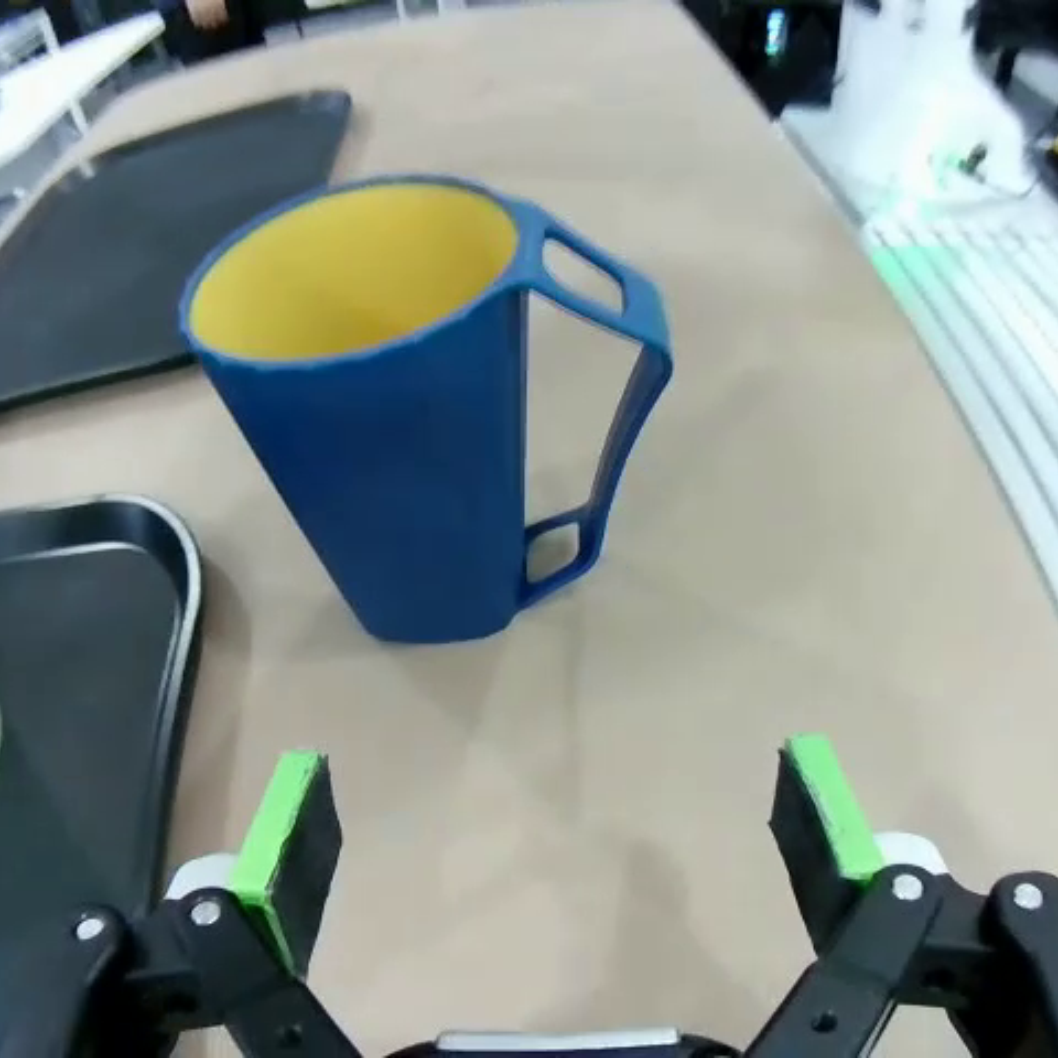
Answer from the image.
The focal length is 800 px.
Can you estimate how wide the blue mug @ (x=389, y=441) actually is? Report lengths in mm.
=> ~96 millimetres
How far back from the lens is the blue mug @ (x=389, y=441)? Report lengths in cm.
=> ~16.1 centimetres
